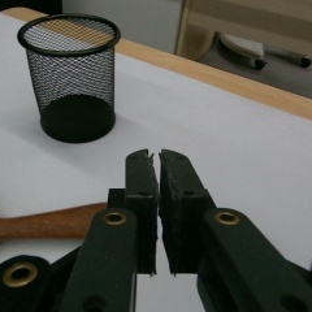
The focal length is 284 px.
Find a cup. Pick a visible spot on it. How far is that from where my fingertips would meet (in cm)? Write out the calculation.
Where the fingertips would meet: pixel (153, 172), depth ≈ 11.2 cm
Cup: pixel (70, 78), depth ≈ 24.1 cm
Forward = object depth - fingertip depth = 24.1 - 11.2 = 12.9 cm
Right of the fingertips ≈ -6.0 cm
Down from the fingertips ≈ -7.2 cm
Distance = sqrt(forward^2 + right^2 + down^2) = sqrt(12.9^2 + (-6.0)^2 + (-7.2)^2) = 15.9 cm
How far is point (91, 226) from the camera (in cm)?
6.6
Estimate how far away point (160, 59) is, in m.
0.480
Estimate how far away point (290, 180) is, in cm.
27.0
